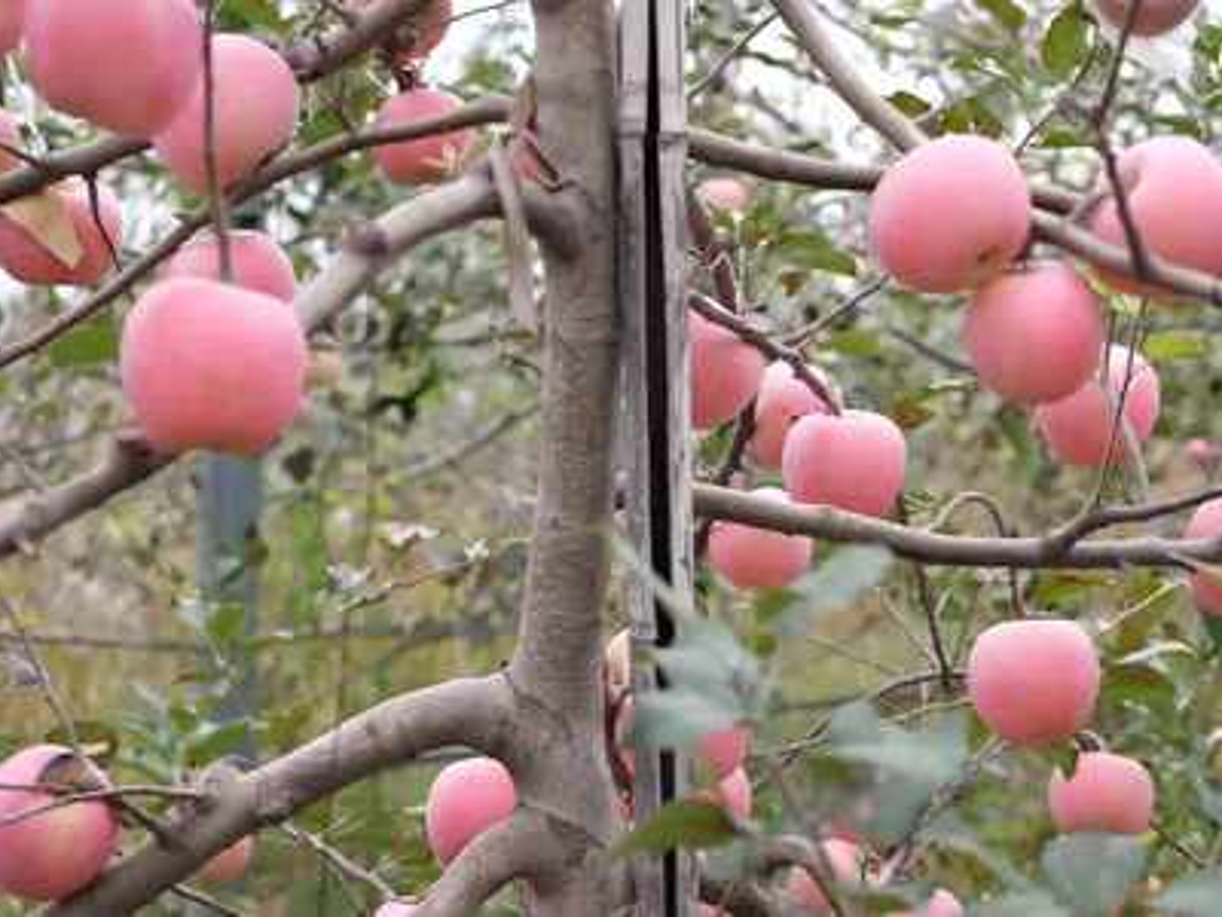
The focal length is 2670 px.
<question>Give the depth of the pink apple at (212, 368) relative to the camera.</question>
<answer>~1.21 m</answer>
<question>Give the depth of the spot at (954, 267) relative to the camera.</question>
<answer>~1.35 m</answer>
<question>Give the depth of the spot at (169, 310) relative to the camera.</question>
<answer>~1.23 m</answer>
